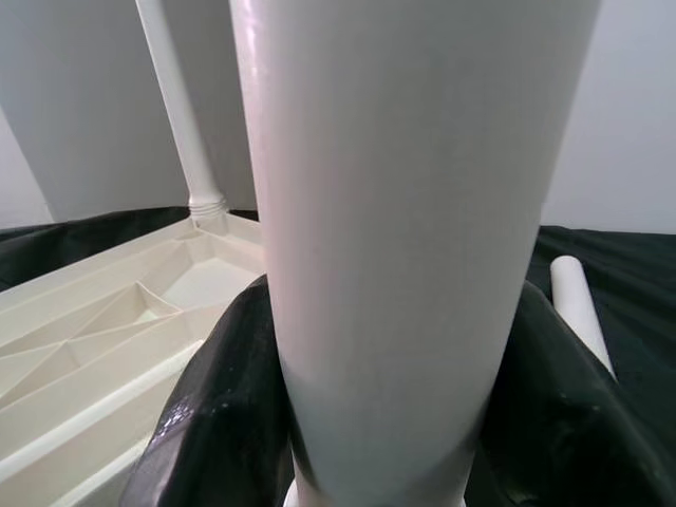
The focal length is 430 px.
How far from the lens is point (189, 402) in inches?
2.17

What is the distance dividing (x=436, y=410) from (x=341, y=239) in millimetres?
27

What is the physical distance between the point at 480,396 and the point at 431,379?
11 millimetres

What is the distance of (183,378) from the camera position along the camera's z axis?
0.06m

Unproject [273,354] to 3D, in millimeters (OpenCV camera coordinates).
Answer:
(-9, 15, 62)

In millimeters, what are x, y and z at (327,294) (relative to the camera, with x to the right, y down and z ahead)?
(-1, 6, 53)

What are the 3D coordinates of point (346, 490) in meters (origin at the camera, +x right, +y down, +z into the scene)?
(0.002, 0.037, 0.065)

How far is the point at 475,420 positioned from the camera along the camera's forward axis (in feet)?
0.21

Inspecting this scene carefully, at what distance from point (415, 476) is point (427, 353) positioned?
2.3cm

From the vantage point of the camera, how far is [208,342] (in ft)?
0.21

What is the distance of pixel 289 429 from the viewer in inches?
2.63

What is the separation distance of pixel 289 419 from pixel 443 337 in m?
0.03

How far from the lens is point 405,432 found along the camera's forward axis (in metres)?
0.06

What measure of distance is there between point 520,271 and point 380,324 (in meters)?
0.02

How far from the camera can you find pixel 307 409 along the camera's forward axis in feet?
0.20

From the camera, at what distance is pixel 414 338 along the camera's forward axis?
0.05 metres

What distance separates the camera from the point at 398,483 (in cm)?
6.3
